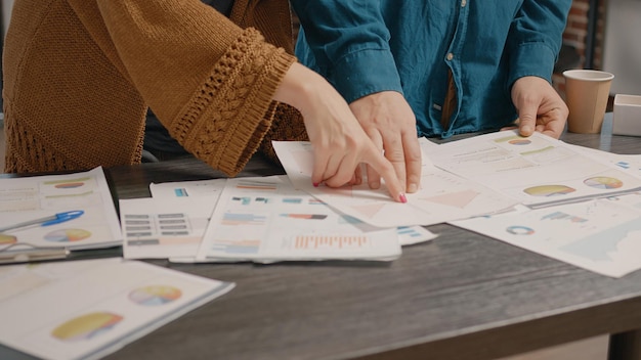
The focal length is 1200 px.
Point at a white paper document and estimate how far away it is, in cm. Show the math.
Pixel: (382, 208)
Opposite edges: (288, 175), (511, 206)
Size in pixels = sqrt((511 - 288)^2 + (206 - 175)^2) = 225 px
Actual size: about 27.0 cm
Distance = focal length * actual size / size in pixels = 1200 * 27.0 / 225 = 144.0 cm
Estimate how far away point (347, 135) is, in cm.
144.7
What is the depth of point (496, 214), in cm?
140.6
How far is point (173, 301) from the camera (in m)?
1.180
